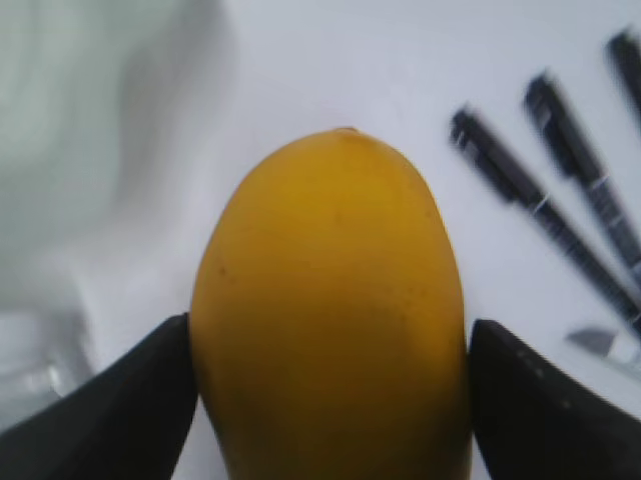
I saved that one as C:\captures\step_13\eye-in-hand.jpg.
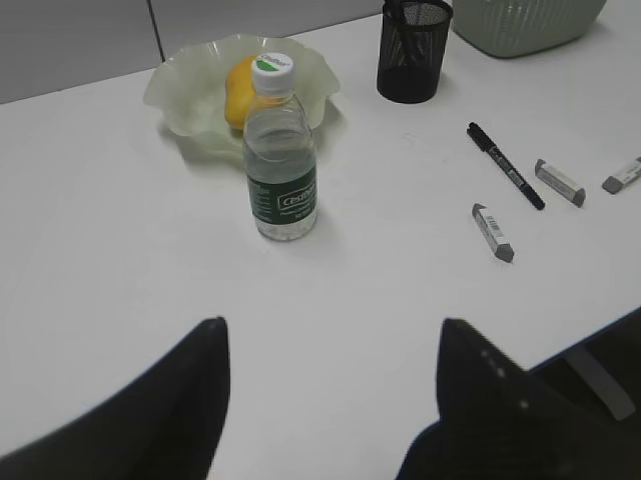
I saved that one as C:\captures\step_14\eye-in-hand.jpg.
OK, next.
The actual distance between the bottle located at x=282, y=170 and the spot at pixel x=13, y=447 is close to 27.3 cm.
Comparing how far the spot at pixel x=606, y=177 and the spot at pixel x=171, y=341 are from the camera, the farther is the spot at pixel x=606, y=177.
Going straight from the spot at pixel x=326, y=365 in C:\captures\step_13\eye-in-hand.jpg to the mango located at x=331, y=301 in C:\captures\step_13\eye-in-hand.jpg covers 1.1 cm.
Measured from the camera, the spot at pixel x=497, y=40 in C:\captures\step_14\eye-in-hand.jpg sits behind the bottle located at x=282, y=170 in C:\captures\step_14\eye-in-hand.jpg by 27.3 cm.
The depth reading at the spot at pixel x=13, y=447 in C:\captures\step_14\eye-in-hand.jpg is 33.9 cm.
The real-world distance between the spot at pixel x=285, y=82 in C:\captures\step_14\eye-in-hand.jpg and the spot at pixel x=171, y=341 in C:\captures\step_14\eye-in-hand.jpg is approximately 22.0 cm.
